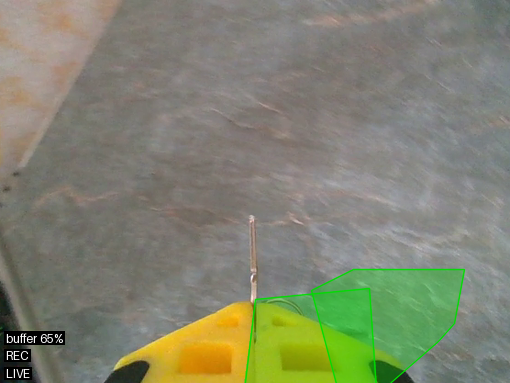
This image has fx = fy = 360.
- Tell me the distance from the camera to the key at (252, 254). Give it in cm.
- approximately 25.7 centimeters
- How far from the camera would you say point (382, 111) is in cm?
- approximately 23.7 centimeters
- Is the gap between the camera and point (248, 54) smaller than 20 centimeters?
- no
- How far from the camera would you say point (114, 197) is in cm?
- approximately 38.0 centimeters
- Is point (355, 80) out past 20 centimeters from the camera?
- yes
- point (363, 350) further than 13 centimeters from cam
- no
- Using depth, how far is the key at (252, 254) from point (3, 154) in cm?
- approximately 56.5 centimeters
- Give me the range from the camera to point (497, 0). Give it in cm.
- approximately 21.5 centimeters
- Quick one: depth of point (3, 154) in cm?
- approximately 61.0 centimeters
